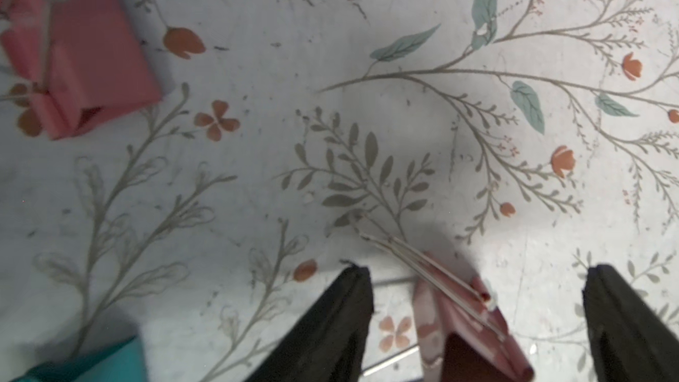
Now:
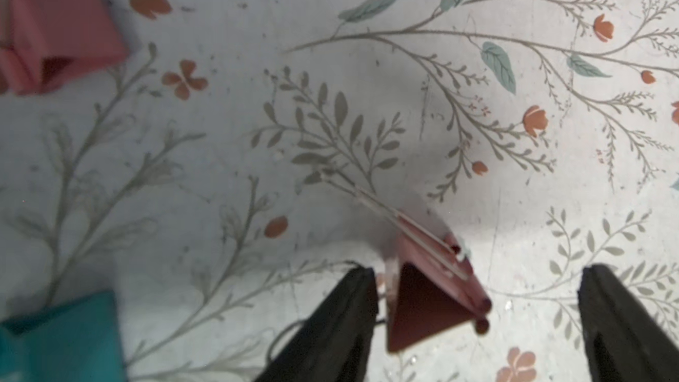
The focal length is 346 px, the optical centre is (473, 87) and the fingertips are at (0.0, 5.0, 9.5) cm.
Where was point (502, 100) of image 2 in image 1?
[531, 140]
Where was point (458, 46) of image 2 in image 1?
[488, 86]
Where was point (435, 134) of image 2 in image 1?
[463, 175]
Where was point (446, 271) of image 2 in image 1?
[474, 322]
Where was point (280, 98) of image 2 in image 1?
[311, 139]
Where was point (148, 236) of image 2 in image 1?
[178, 280]
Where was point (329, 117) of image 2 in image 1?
[359, 158]
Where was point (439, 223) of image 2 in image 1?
[466, 266]
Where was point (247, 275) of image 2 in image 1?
[275, 320]
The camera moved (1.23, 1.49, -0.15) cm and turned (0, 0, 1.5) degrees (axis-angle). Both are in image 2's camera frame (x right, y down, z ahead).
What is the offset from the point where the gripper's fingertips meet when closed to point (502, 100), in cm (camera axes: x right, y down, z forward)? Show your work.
In image 1: (531, 140)
Lens distortion: small
Without the rotation = (531, 140) rotated by (0, 0, -1.5) degrees = (532, 138)
Disparity in y = 138 − 100 = 38 px
Pixels from centre = 138 − 87 = 51 px
Depth = (focal length × move down − pixels from centre × move ahead) / disparity = (346 × 1.49 − 51 × (-0.15)) / 38 = (515.54 − (-7.65)) / 38 = 523.19 / 38 = 13.8 cm
Right of the camera = (x − centre x) × depth / focal length = (502 − 473) × 13.8 / 346 = 1.2 cm
Down from the camera = (y − centre y) × depth / focal length = (100 − 87) × 13.8 / 346 = 0.5 cm
From the fingertips = (right, down, depth) − fingertips = (1.2, 0.5, 13.8) − (0.0, 5.0, 9.5) = (1.2, -4.5, 4.3) cm
Is that point where the fingertips would close? no
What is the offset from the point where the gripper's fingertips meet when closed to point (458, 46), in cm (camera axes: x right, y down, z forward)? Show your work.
In image 1: (488, 86)
Lens distortion: small, but non-square pixels can throw off triangulation
Depth by eye ≈ 14.1 cm
Right of the camera = (x − centre x) × depth / focal length = (458 − 473) × 14.1 / 346 = -0.6 cm
Down from the camera = (y − centre y) × depth / focal length = (46 − 87) × 14.1 / 346 = -1.7 cm
From the fingertips = (right, down, depth) − fingertips = (-0.6, -1.7, 14.1) − (0.0, 5.0, 9.5) = (-0.6, -6.7, 4.6) cm
Is that point where the fingertips would close? no
